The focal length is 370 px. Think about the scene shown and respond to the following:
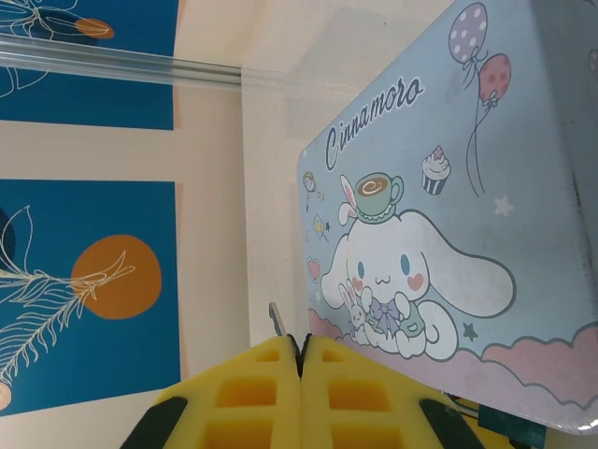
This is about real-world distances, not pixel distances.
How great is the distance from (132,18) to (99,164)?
10.66 inches

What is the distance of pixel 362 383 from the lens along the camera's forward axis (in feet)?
0.233

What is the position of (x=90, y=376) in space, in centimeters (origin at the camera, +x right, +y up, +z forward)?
(-38.2, -28.5, 67.3)

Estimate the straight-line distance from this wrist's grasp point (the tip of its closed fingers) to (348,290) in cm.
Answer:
10.6

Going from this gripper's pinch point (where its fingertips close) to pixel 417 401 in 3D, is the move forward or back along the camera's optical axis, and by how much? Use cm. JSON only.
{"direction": "back", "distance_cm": 3.2}

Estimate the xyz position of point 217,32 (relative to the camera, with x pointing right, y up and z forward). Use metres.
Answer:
(-0.142, 0.345, 0.658)

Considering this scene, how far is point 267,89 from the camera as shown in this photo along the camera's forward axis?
0.578m

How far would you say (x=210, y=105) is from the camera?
0.792m

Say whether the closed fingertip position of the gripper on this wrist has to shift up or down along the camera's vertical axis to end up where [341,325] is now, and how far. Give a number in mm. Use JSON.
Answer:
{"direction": "down", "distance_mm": 23}

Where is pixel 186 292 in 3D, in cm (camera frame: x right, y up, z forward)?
(-22.4, -14.1, 74.6)

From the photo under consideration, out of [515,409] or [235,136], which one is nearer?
[515,409]

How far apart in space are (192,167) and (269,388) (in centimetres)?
74.4

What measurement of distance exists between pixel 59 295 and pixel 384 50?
2.245 feet

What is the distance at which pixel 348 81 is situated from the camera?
1.113 feet

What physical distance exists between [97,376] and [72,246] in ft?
0.811

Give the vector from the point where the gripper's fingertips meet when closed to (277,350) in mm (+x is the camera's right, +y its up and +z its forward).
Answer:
(-6, 6, -12)

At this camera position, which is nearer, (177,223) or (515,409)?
(515,409)

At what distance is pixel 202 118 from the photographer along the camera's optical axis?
0.784 meters

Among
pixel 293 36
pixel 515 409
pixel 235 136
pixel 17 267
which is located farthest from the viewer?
pixel 235 136

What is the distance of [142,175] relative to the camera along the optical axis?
2.403 feet

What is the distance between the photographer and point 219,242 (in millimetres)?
776

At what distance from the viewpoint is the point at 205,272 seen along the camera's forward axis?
2.499 feet

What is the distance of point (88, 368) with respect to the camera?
0.673 metres

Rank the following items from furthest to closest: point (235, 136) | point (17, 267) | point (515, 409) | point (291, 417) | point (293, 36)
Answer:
point (235, 136) → point (17, 267) → point (293, 36) → point (515, 409) → point (291, 417)

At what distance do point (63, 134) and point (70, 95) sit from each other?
77 millimetres

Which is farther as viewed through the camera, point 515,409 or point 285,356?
point 515,409

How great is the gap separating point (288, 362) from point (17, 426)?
0.802 meters
